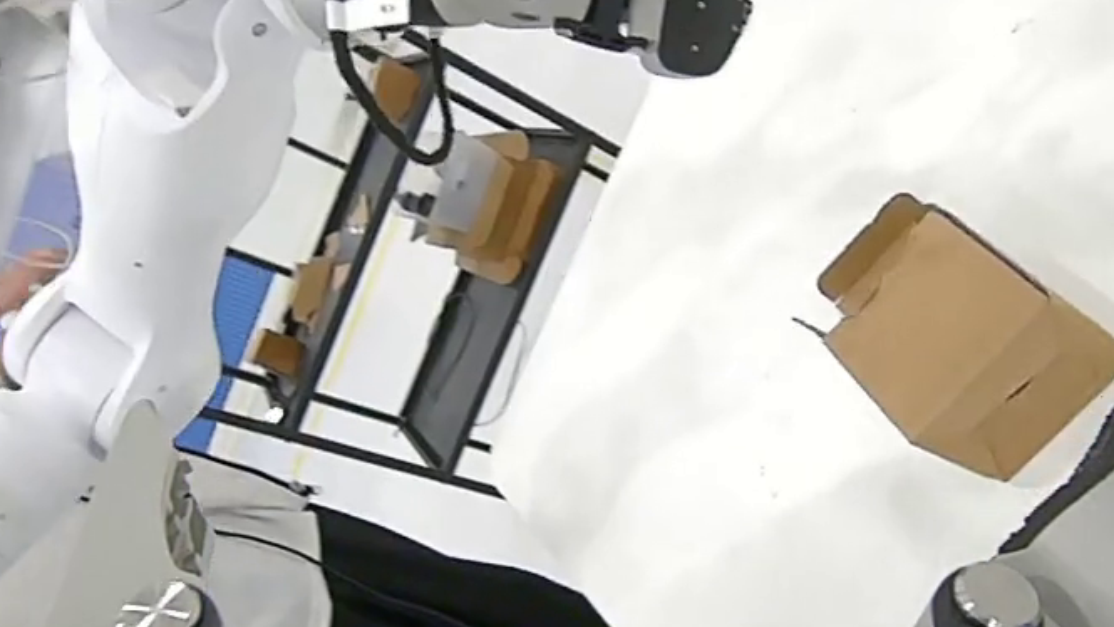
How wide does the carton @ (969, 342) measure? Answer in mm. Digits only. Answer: 86
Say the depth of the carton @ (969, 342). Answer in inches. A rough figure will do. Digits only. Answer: 13
